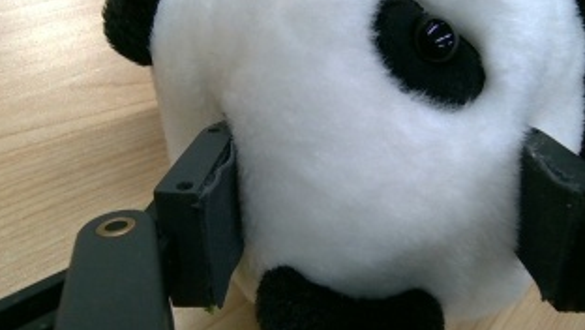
The distance from the camera to the surface at 563,207 is 2.6 inches.
The distance from the surface at 565,40 to the surface at 563,207 is 2.0 inches.
The surface at 550,327 has a depth from the camera of 6.0 inches.
The estimated depth of the surface at 329,154 from the camera is 3.5 inches.
Between the surface at 0,150 and the surface at 389,49, the one more in the foreground is the surface at 389,49.
The surface at 565,40 is at a depth of 3.6 inches.
Relative to the camera, the surface at 308,257 sits at a depth of 3.2 inches.
A string stretched from the surface at 550,327 to the surface at 389,49 would measure 5.3 inches.
